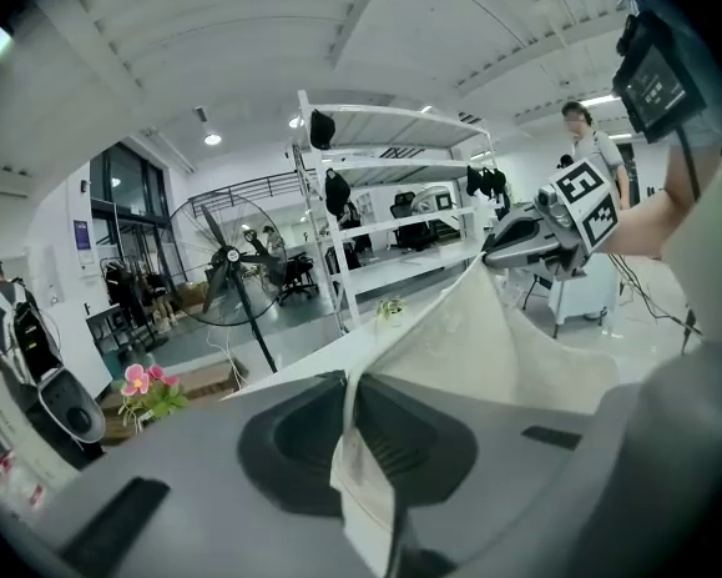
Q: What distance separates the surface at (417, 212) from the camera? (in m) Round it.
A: ~1.7 m
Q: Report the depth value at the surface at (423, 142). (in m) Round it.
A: ~1.8 m
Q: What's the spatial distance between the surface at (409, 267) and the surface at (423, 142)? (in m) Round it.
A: ~1.6 m
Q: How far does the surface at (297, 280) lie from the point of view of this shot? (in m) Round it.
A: ~2.7 m
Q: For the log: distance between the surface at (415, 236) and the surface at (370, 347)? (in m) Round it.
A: ~2.5 m
